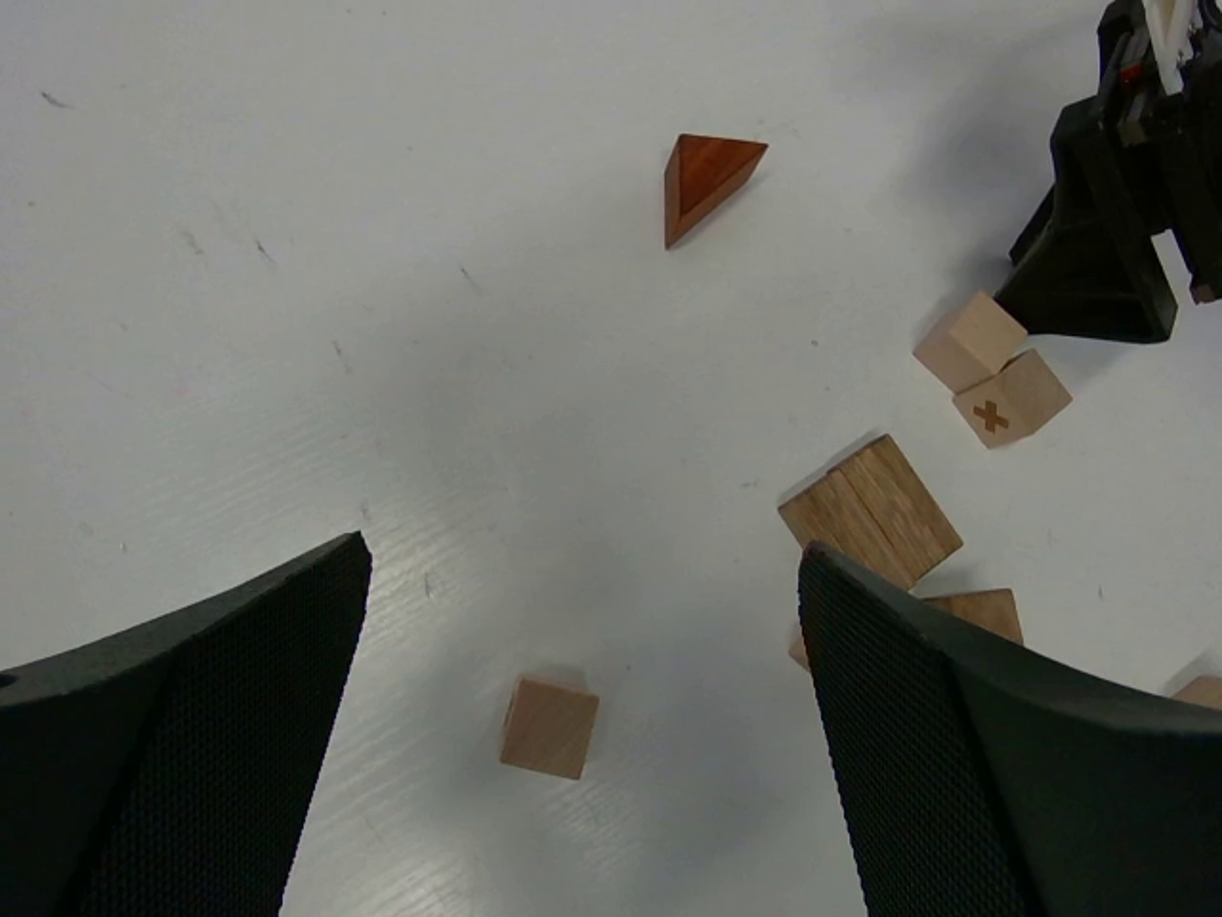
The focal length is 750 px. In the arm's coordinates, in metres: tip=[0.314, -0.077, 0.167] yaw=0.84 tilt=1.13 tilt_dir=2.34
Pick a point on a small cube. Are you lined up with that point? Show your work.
Small cube: pixel (969, 344)
Spot straight below the gripper: (535, 600)
Error right in the picture ≈ 0.187 m
Error up in the picture ≈ 0.115 m
Picture right, in the arm's axes = (cos(yaw), sin(yaw)) = (cos(0.84), sin(0.84)) = (0.667, 0.745)
Picture up, in the arm's axes = (-sin(yaw), cos(yaw)) = (-0.745, 0.667)
Move = error right · picture right + error up · picture up = 0.187 · (0.667, 0.745) + 0.115 · (-0.745, 0.667) = (0.039, 0.216) m
Target = tip + move = (0.314, -0.077) + (0.039, 0.216) = (0.353, 0.139) m
Length of the move = √(0.039² + 0.216²) = 0.219 m
Lined up (within 0.02 m)? 0.219 ≥ 0.02, so no
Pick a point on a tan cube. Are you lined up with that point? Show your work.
Tan cube: pixel (1024, 396)
Spot straight below the gripper: (535, 600)
Error right in the picture ≈ 0.211 m
Error up in the picture ≈ 0.093 m
Picture right, in the arm's axes = (cos(yaw), sin(yaw)) = (cos(0.84), sin(0.84)) = (0.667, 0.745)
Picture up, in the arm's axes = (-sin(yaw), cos(yaw)) = (-0.745, 0.667)
Move = error right · picture right + error up · picture up = 0.211 · (0.667, 0.745) + 0.093 · (-0.745, 0.667) = (0.071, 0.219) m
Target = tip + move = (0.314, -0.077) + (0.071, 0.219) = (0.385, 0.142) m
Length of the move = √(0.071² + 0.219²) = 0.230 m
Lined up (within 0.02 m)? 0.230 ≥ 0.02, so no
